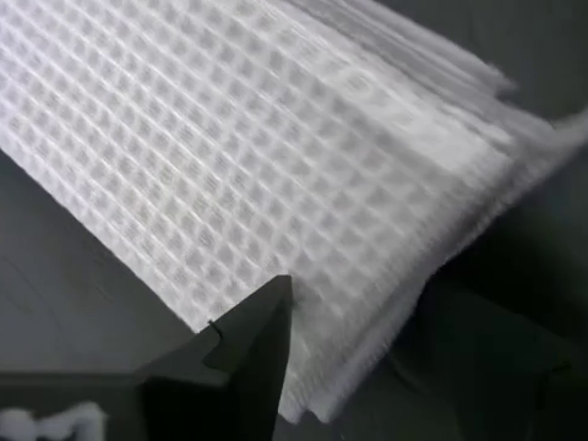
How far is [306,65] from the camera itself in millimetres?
101

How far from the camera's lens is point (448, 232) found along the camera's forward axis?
0.091 metres

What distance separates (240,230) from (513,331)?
7.0cm

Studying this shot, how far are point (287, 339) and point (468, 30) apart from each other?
88mm

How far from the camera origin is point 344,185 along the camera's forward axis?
3.86 inches

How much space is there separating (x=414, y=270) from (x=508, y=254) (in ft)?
0.080

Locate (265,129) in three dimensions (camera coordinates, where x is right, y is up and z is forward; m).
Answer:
(-0.007, 0.024, 0.106)

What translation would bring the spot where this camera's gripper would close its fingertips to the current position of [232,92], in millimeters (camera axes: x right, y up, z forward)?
(-34, 54, 1)

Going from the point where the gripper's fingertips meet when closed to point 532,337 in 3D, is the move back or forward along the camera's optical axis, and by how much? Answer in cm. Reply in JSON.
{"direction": "back", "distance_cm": 4.2}

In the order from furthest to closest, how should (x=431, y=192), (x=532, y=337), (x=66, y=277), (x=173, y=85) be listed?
1. (x=66, y=277)
2. (x=173, y=85)
3. (x=431, y=192)
4. (x=532, y=337)

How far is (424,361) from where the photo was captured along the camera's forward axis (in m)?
0.102

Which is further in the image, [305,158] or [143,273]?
[143,273]

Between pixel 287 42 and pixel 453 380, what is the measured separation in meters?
0.092

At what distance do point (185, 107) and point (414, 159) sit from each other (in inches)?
2.61

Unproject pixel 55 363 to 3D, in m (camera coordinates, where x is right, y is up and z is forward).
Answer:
(-0.085, -0.051, 0.145)

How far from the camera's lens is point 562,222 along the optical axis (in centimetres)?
9.0

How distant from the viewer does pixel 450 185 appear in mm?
88

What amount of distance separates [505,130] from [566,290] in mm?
41

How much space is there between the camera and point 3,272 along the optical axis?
0.152 metres

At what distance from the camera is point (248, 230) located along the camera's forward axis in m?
0.109

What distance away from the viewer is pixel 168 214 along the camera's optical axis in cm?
11.9

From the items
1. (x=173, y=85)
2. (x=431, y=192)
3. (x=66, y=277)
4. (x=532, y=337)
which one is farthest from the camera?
(x=66, y=277)

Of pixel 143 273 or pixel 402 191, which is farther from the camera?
pixel 143 273

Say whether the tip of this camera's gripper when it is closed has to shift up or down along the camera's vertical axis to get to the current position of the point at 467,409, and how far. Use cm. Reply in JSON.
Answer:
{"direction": "down", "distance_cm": 2.0}

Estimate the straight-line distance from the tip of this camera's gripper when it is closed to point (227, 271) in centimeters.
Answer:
3.7

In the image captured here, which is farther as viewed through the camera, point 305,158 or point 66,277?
point 66,277

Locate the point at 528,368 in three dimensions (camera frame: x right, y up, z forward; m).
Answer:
(0.036, -0.023, 0.059)
